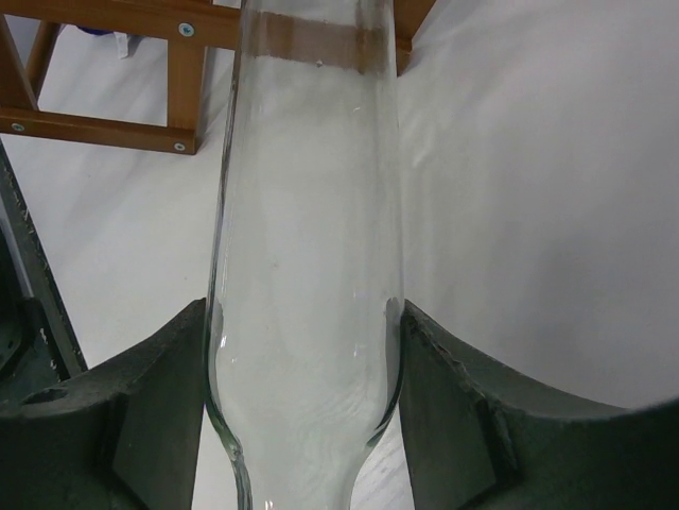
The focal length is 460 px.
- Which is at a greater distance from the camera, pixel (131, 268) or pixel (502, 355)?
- Pixel (131, 268) is further.
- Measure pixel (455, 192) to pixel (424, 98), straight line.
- Close to 2.4 inches.
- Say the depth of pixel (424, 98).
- About 9.6 inches from the camera.
